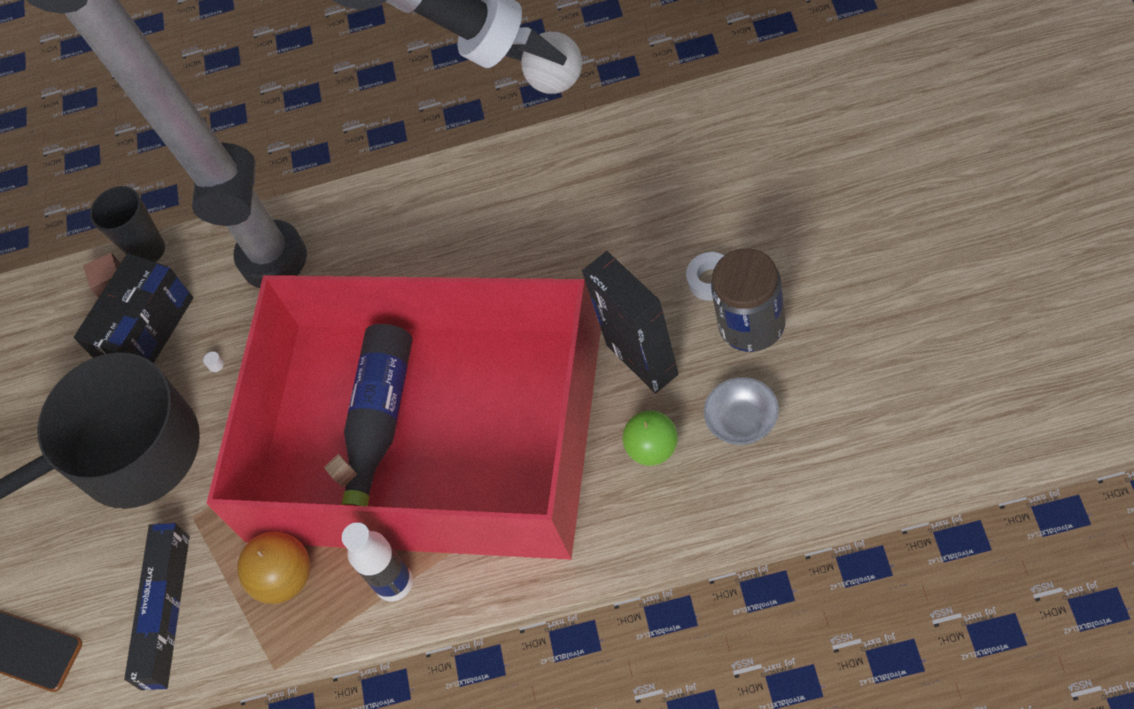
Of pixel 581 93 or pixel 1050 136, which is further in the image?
pixel 581 93

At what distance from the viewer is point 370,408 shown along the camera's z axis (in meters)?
1.77

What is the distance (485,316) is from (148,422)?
453mm

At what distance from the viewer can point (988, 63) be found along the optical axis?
1922 millimetres

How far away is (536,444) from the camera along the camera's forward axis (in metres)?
1.77

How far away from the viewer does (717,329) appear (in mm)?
1809

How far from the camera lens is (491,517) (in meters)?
1.61

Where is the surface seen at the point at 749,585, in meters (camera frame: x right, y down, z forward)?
(0.312, 0.395, 2.557)

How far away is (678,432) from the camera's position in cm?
175.2

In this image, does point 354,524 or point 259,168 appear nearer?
point 354,524

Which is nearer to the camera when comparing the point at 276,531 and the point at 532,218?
the point at 276,531

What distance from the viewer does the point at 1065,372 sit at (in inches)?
66.92

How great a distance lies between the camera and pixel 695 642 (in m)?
2.53

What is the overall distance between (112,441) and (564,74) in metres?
0.76

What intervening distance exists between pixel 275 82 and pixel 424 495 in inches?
70.11

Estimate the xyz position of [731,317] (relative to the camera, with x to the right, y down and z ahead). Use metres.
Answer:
(0.189, -0.042, 1.718)

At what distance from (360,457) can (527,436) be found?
199mm
